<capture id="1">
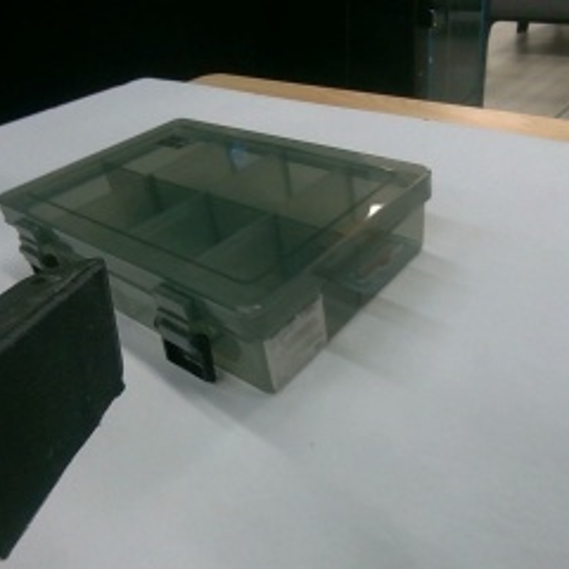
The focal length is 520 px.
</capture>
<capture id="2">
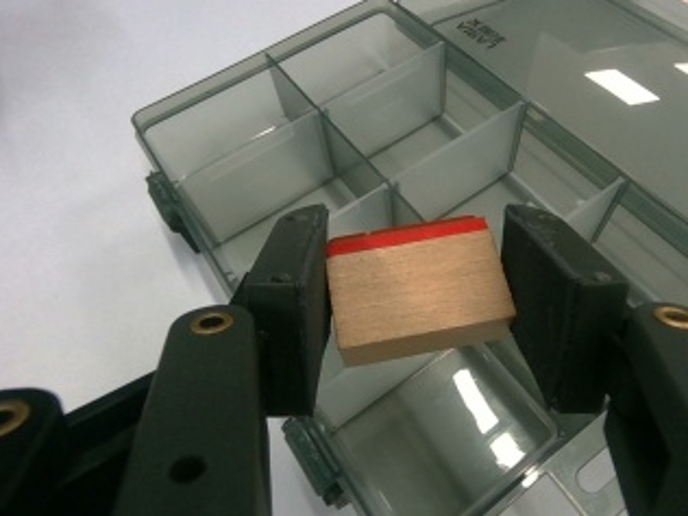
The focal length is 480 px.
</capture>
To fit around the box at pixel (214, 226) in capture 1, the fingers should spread 210 millimetres.
